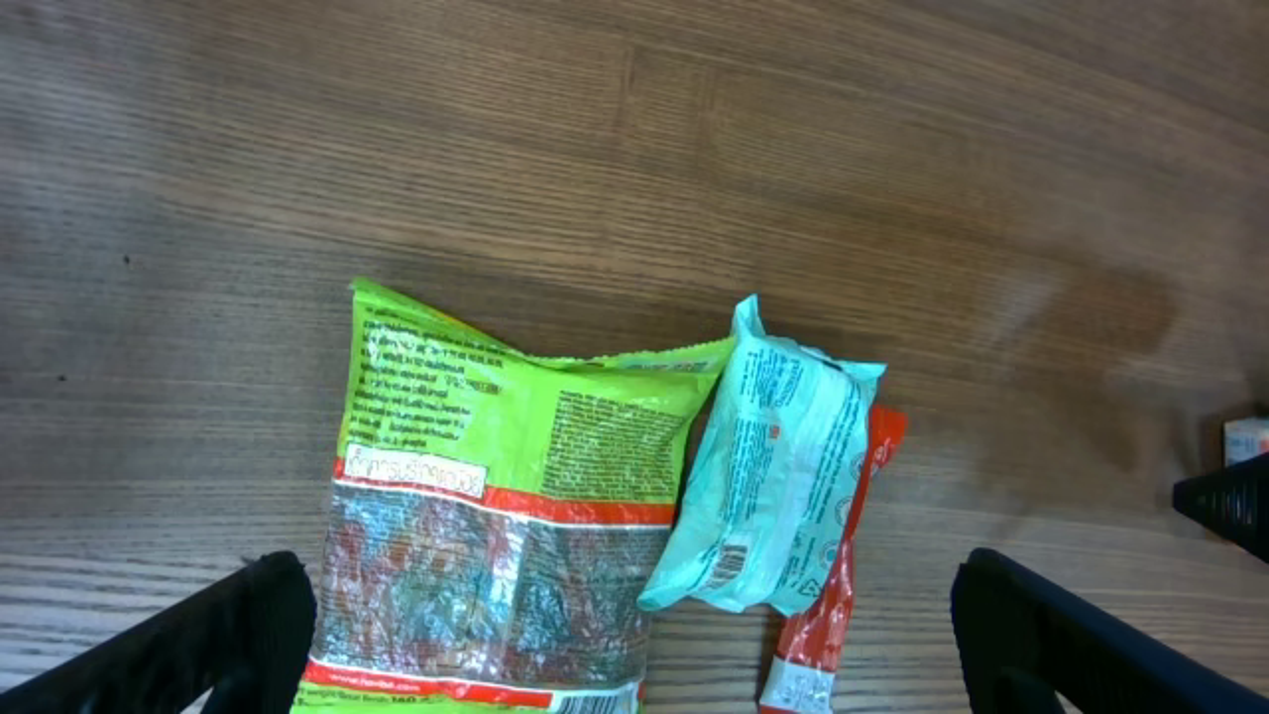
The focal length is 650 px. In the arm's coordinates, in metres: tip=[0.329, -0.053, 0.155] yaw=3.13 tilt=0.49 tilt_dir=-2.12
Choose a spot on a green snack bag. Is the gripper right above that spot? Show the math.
Green snack bag: at (508, 457)
Spot straight below the gripper: (529, 439)
Gap right in the image ~ -0.007 m
Gap up in the image ~ -0.006 m
Image right, in the arm's axes = (cos(yaw), sin(yaw)) = (cos(3.13), sin(3.13)) = (-1.000, 0.012)
Image up, in the arm's axes = (-sin(yaw), cos(yaw)) = (-0.012, -1.000)
Move = gap right * image right + gap up * image up = -0.007 * (-1.000, 0.012) + (-0.006) * (-0.012, -1.000) = (0.007, 0.006) m
Goal = tip + move = (0.329, -0.053) + (0.007, 0.006) = (0.336, -0.047) m
Distance to move = sqrt(0.007**2 + 0.006**2) = 0.009 m
Lined up (within 0.02 m)? 0.009 < 0.02, so yes
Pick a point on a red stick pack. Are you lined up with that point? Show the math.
Red stick pack: at (813, 635)
Spot straight below the gripper: (529, 439)
Gap right in the image ~ 0.127 m
Gap up in the image ~ -0.094 m
Image right, in the arm's axes = (cos(yaw), sin(yaw)) = (cos(3.13), sin(3.13)) = (-1.000, 0.012)
Image up, in the arm's axes = (-sin(yaw), cos(yaw)) = (-0.012, -1.000)
Move = gap right * image right + gap up * image up = 0.127 * (-1.000, 0.012) + (-0.094) * (-0.012, -1.000) = (-0.126, 0.096) m
Goal = tip + move = (0.329, -0.053) + (-0.126, 0.096) = (0.203, 0.043) m
Distance to move = sqrt((-0.126)**2 + 0.096**2) = 0.158 m
Lined up (within 0.02 m)? 0.158 >= 0.02, so no
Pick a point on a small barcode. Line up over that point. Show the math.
Small barcode: at (728, 564)
Spot straight below the gripper: (529, 439)
Gap right in the image ~ 0.075 m
Gap up in the image ~ -0.049 m
Image right, in the arm's axes = (cos(yaw), sin(yaw)) = (cos(3.13), sin(3.13)) = (-1.000, 0.012)
Image up, in the arm's axes = (-sin(yaw), cos(yaw)) = (-0.012, -1.000)
Move = gap right * image right + gap up * image up = 0.075 * (-1.000, 0.012) + (-0.049) * (-0.012, -1.000) = (-0.074, 0.050) m
Goal = tip + move = (0.329, -0.053) + (-0.074, 0.050) = (0.255, -0.003) m
Distance to move = sqrt((-0.074)**2 + 0.050**2) = 0.089 m
Lined up already (within 0.02 m)? 0.089 >= 0.02, so no
